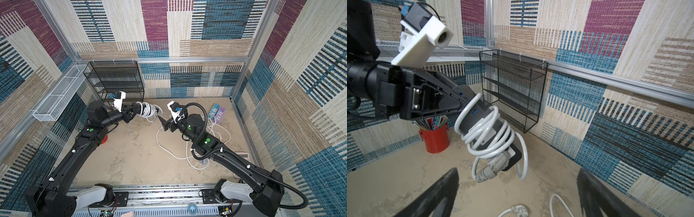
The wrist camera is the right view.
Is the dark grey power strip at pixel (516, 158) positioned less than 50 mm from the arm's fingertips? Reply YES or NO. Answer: NO
